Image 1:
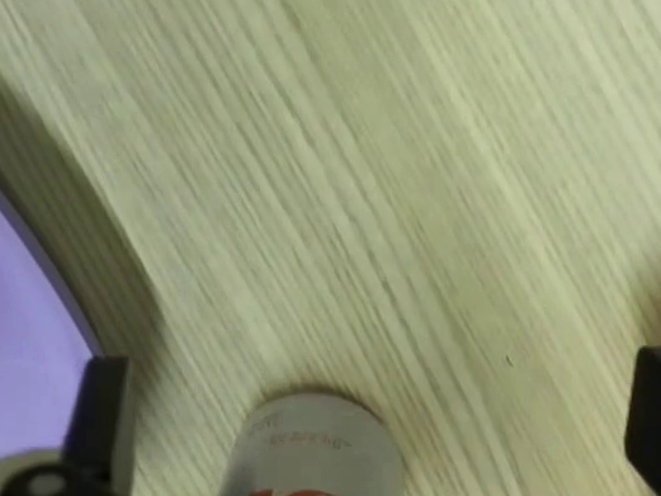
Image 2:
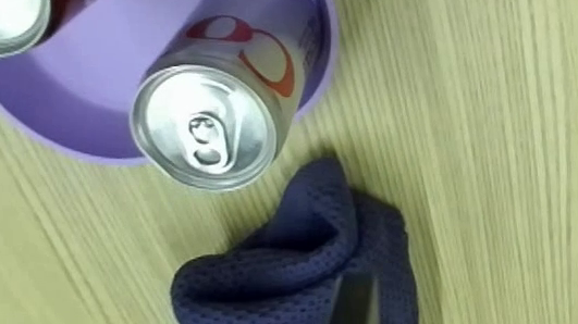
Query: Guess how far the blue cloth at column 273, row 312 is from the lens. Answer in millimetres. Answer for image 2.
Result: 409
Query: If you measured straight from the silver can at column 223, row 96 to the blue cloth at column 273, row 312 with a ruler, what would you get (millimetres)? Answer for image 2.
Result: 147
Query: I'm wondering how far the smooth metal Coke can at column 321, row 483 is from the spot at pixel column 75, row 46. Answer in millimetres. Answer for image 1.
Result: 148
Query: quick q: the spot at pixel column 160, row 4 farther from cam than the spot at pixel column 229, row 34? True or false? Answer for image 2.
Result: True.
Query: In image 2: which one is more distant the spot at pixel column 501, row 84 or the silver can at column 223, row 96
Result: spot at pixel column 501, row 84
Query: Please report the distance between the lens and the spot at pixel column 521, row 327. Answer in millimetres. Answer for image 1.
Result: 291
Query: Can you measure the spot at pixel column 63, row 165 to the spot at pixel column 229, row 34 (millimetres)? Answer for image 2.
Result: 192
